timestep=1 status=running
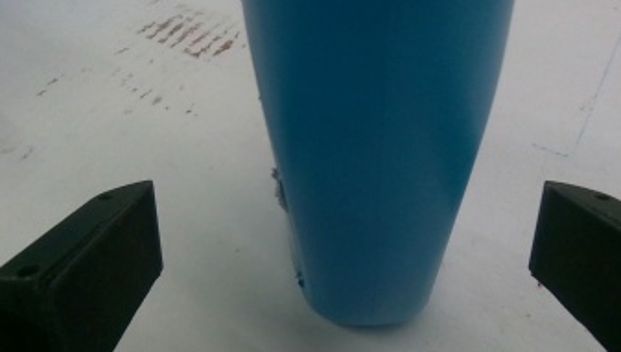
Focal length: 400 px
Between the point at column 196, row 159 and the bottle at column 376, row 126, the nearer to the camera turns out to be the bottle at column 376, row 126.
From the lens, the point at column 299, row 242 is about 4 in away.
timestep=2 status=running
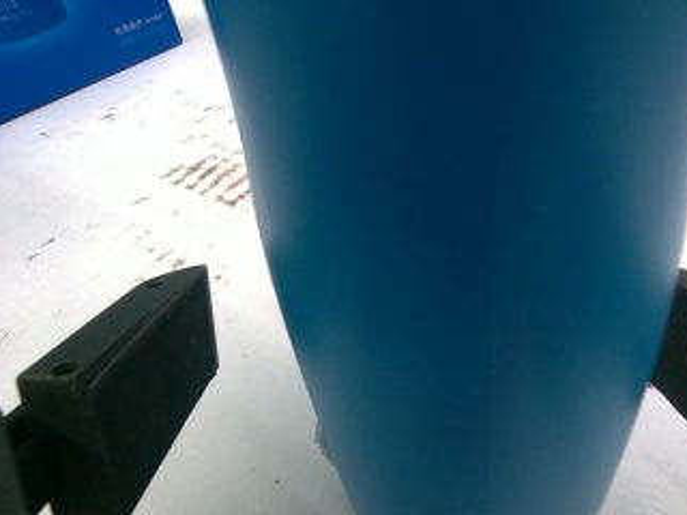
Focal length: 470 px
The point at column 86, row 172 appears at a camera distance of 11 in.
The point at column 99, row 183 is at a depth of 11 in.
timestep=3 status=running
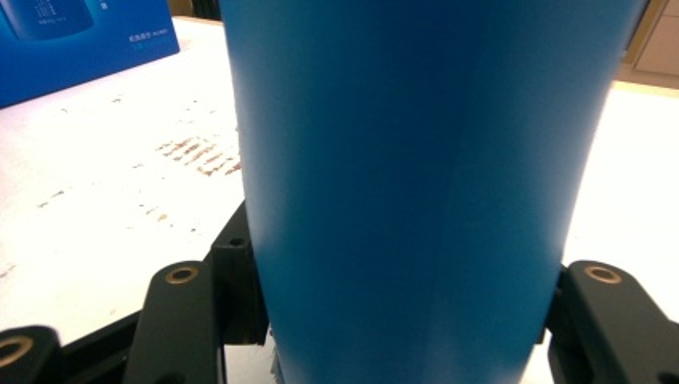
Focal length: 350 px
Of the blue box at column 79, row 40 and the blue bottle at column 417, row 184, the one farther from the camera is the blue box.
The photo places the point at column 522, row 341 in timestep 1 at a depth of 5 in.
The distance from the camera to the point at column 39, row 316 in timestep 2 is 8 in.
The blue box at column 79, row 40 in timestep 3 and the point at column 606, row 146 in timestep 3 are 18 in apart.
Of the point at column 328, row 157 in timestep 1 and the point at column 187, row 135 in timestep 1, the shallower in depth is the point at column 328, row 157 in timestep 1.
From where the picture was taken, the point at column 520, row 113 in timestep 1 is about 7 in away.
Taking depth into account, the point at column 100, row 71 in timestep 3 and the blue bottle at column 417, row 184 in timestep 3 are 17 in apart.
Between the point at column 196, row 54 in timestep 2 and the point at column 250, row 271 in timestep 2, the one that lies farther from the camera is the point at column 196, row 54 in timestep 2.
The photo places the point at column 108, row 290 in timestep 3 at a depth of 6 in.
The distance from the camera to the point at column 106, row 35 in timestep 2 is 15 in.
